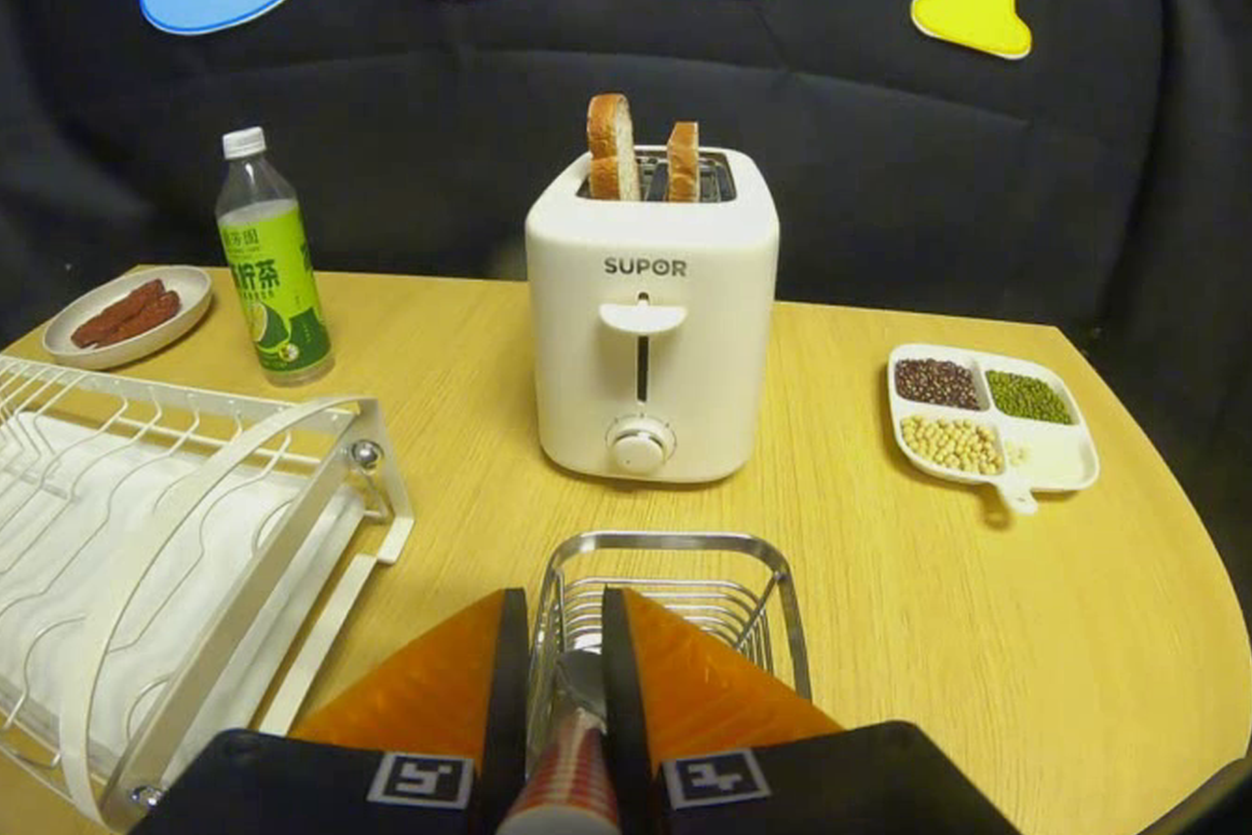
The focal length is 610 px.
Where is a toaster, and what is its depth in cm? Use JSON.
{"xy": [643, 267], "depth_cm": 24.9}
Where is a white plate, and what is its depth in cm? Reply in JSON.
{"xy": [179, 276], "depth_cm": 57.6}
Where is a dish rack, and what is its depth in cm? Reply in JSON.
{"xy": [88, 524], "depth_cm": 26.3}
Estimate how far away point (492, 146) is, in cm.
56.9
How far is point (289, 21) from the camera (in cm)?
50.4
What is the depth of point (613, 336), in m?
0.267
